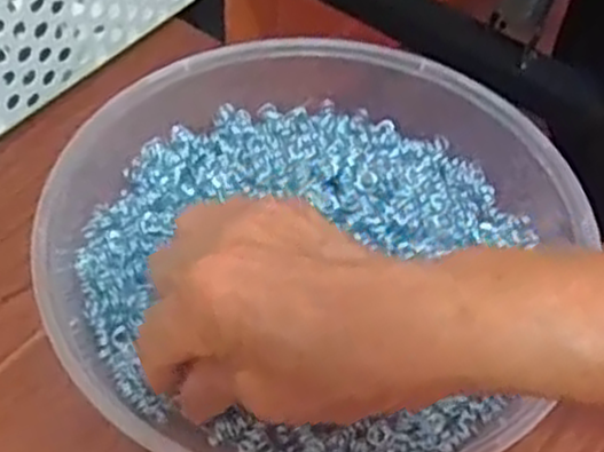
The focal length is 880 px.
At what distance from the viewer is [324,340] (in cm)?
26.1

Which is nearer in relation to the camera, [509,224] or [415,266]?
[415,266]

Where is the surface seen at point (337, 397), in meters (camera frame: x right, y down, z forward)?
(0.011, 0.053, 0.267)

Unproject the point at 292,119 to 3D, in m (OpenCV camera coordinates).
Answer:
(-0.005, -0.053, 0.442)

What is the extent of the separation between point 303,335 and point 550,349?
2.83 inches

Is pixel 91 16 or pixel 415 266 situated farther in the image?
pixel 91 16

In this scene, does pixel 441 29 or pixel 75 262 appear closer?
pixel 75 262

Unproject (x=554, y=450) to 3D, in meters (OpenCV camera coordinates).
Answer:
(0.102, 0.090, 0.348)

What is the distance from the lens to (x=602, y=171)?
0.528 meters

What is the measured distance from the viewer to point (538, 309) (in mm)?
252

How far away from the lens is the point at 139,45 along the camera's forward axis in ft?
1.589

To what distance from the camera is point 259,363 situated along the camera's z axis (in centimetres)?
27.0

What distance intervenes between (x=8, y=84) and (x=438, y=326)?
0.262 m

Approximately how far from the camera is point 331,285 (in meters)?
0.269

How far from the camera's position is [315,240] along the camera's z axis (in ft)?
0.947

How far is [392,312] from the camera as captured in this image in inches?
10.35

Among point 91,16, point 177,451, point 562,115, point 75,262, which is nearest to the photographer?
point 177,451

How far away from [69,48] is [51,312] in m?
0.167

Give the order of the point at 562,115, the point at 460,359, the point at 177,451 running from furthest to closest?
the point at 562,115
the point at 177,451
the point at 460,359

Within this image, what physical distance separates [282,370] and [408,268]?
5.0 cm

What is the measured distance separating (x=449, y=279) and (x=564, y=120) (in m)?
0.299

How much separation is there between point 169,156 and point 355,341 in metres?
0.193

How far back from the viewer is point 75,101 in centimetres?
46.2
